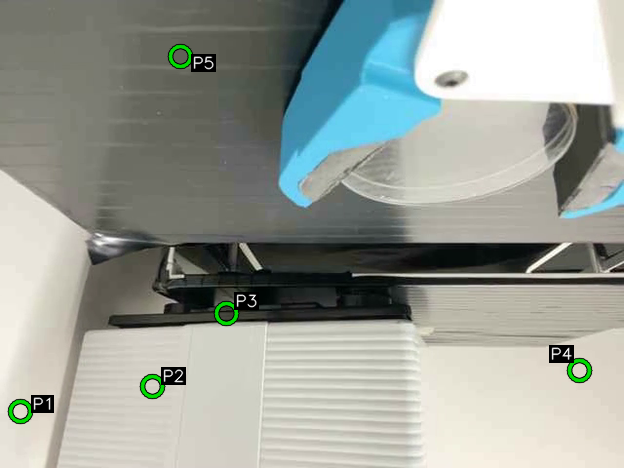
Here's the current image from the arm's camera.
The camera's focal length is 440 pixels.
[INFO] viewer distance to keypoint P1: 13 inches
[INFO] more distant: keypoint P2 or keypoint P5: Keypoint P2
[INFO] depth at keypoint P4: 40 inches
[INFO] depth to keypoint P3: 15 inches
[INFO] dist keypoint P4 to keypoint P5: 45 inches
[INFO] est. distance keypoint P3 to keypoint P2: 3 inches
